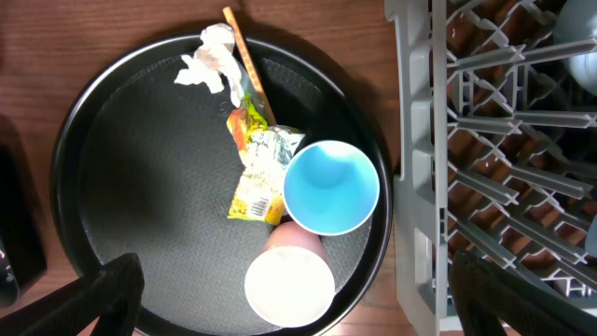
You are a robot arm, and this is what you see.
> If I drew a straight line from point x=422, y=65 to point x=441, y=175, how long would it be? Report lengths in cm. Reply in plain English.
That's roughly 9.0 centimeters.
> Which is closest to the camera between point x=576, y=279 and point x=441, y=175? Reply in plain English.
The nearer one is point x=441, y=175.
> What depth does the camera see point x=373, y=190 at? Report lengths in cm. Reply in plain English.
Maybe 24.2 centimeters.
